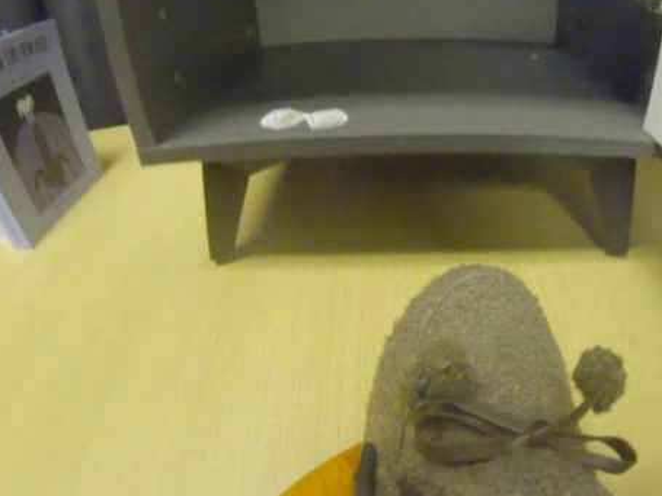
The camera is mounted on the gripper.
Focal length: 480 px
As for the spot at x=0, y=291 and the yellow wooden floor at x=79, y=397, the farther away is the spot at x=0, y=291.
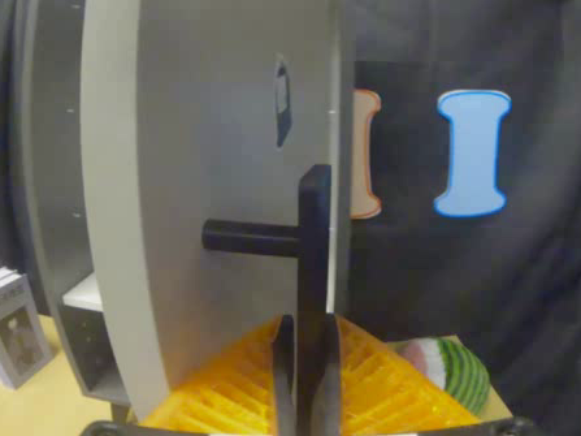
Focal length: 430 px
As for the spot at x=494, y=410 and the spot at x=542, y=370, the farther away is the spot at x=542, y=370.
